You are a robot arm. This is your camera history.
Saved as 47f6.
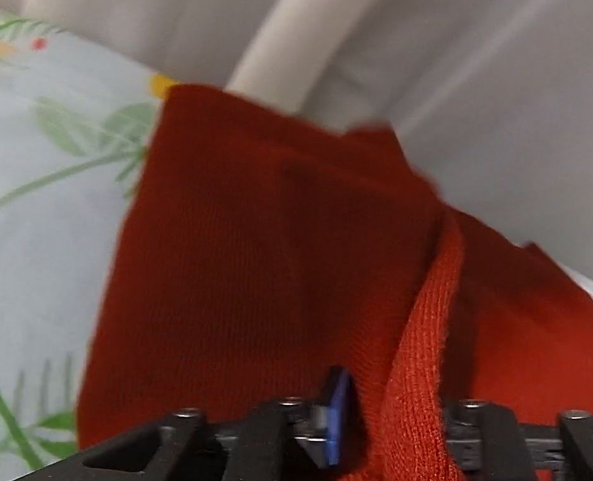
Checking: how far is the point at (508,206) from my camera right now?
422 millimeters.
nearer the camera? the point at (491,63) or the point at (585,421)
The point at (585,421).
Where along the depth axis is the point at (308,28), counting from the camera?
291 millimeters.
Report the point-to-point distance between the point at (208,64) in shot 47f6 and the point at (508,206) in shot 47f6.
299 millimeters.
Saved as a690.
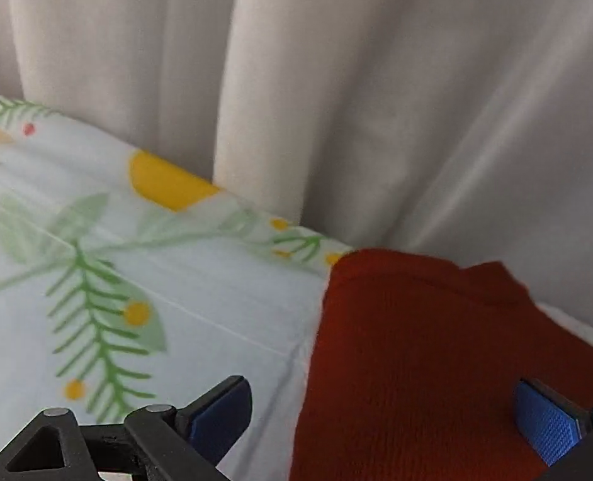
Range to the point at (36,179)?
268 millimeters.
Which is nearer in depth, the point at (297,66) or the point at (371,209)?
The point at (297,66).
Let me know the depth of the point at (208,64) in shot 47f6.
337 millimeters.
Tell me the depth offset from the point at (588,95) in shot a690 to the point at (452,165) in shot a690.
66 millimeters.
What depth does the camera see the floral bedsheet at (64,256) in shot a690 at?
233 millimeters.
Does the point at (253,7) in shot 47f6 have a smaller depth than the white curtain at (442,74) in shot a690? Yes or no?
No.
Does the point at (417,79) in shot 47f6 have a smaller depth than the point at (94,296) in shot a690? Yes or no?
No.
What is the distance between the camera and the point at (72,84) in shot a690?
308 millimeters.
